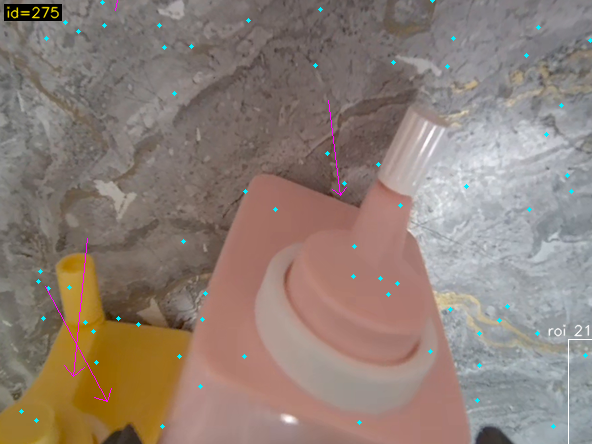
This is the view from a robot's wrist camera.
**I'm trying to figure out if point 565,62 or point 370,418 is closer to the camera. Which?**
Point 370,418.

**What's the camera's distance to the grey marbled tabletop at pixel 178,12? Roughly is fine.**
About 0.12 m.

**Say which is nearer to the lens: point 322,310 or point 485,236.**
Point 322,310.

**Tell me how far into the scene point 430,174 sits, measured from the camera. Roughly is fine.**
About 0.14 m.

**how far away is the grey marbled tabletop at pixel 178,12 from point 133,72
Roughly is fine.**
About 0.02 m.

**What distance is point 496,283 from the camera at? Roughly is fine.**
About 0.15 m.

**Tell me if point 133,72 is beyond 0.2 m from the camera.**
No.

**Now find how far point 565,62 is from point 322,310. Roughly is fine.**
About 0.10 m.

